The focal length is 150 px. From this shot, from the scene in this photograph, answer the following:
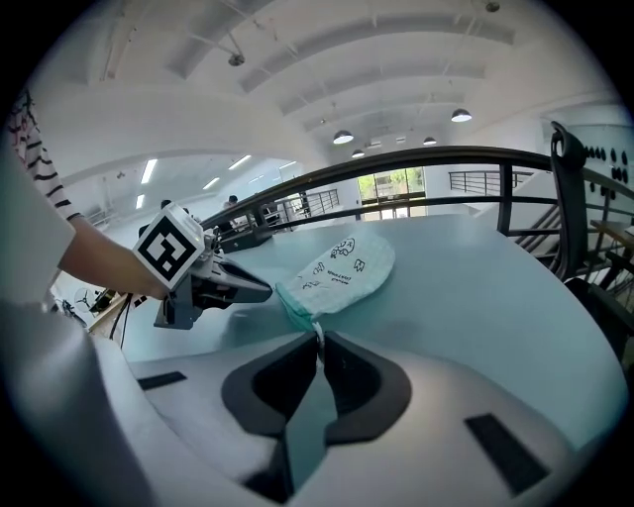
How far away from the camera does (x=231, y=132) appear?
8.271 ft

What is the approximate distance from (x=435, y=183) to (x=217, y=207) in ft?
30.611

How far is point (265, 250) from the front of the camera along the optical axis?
599mm

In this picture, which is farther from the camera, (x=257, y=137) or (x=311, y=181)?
(x=257, y=137)

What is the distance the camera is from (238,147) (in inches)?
111.34

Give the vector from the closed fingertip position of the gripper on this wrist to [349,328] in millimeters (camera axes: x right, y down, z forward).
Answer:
(44, 36, 66)

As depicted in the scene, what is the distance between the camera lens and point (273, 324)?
205 millimetres

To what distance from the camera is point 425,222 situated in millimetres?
452

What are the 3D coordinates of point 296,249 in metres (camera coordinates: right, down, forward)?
(-0.078, -0.025, 0.507)

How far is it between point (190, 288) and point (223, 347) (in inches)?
3.93

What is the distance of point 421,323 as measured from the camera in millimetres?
147

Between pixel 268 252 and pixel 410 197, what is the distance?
7.759 metres

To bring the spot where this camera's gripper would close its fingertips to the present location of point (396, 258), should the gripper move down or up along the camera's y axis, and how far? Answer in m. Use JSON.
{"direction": "up", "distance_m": 0.048}

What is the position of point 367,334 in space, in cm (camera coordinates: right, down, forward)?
(5.5, 9.0, 15.8)

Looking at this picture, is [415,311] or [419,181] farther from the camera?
[419,181]

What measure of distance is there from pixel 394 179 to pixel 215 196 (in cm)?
781.1

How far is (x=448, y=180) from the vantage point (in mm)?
4794

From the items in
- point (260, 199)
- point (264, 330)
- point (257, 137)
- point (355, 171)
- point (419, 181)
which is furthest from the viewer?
point (419, 181)

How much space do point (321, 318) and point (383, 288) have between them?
10.6 centimetres

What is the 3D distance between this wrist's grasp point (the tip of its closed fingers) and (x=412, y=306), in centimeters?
14.7

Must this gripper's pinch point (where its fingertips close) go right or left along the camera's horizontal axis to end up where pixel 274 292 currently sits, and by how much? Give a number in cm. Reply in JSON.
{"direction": "left", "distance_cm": 7.9}

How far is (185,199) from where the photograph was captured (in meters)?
4.074

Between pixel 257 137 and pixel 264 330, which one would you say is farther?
pixel 257 137

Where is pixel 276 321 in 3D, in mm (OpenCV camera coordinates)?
(-64, 98, 210)

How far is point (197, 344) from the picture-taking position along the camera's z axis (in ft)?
0.612

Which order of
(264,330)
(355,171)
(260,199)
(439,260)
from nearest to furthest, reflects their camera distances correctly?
(264,330) → (439,260) → (355,171) → (260,199)

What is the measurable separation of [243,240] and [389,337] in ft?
2.380
